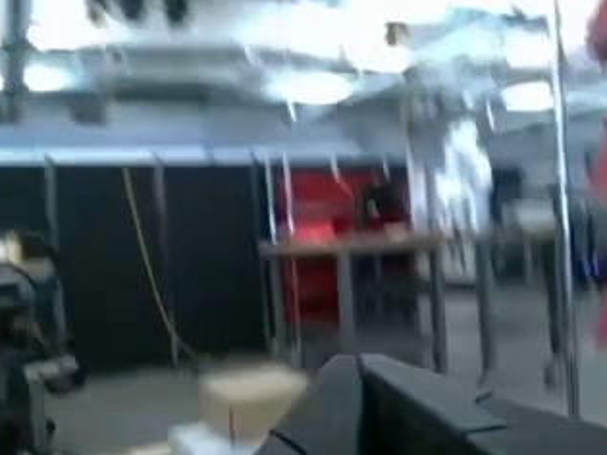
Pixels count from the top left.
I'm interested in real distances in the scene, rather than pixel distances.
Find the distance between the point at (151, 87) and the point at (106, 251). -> 1.38 m
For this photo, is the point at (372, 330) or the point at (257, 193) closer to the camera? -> the point at (372, 330)
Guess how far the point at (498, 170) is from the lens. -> 4.35 m
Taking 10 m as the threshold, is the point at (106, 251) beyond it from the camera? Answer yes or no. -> no
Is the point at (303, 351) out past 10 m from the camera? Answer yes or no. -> no
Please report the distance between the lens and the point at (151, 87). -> 4.95 m
